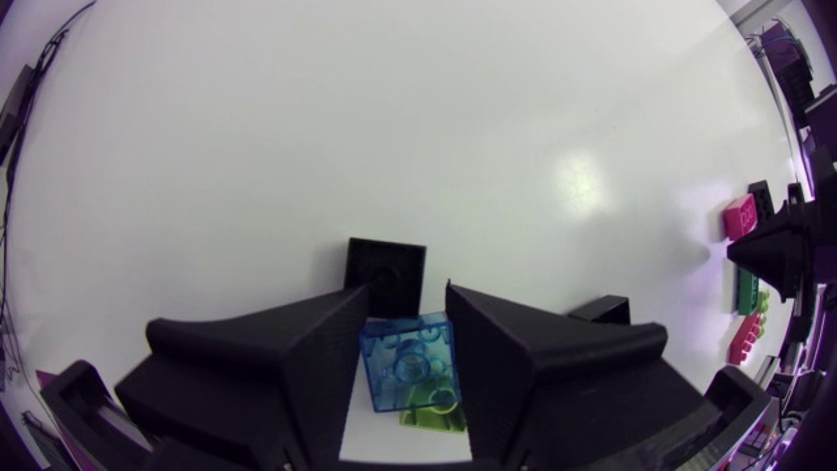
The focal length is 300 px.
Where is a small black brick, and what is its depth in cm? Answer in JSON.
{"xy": [386, 268], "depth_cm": 11.7}
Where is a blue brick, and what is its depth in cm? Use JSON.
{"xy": [408, 356], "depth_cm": 10.4}
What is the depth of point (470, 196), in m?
0.145
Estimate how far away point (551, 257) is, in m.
0.143
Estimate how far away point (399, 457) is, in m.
0.125
